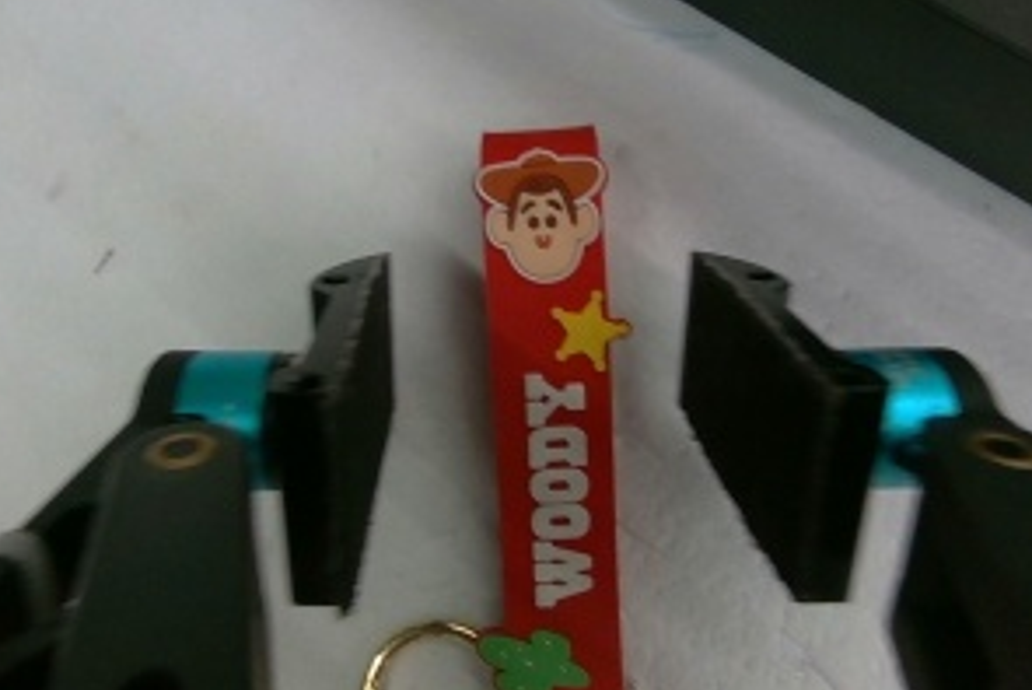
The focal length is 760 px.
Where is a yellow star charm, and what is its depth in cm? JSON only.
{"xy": [592, 330], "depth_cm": 10.1}
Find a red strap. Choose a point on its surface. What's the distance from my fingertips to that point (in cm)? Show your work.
Where the fingertips would meet: at (521, 330), depth ≈ 11.2 cm
Red strap: at (540, 176), depth ≈ 10.2 cm
Ahead = object depth - fingertip depth = 10.2 - 11.2 = -1.0 cm
Right of the fingertips ≈ 0.2 cm
Down from the fingertips ≈ -2.1 cm
Total distance = √(ahead² + right² + down²) = √((-1.0)² + 0.2² + (-2.1)²) = 2.3 cm
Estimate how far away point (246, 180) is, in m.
0.122
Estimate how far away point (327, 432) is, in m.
0.067
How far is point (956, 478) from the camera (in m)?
0.062
